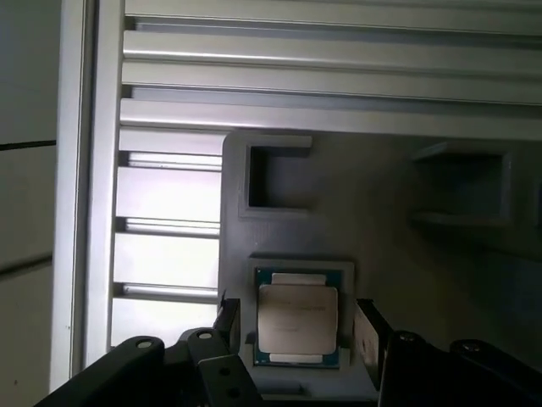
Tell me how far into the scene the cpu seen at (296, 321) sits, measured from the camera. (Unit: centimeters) 18.0 cm
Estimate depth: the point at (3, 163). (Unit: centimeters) 91.0 cm
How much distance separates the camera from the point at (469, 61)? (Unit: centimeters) 19.4 cm
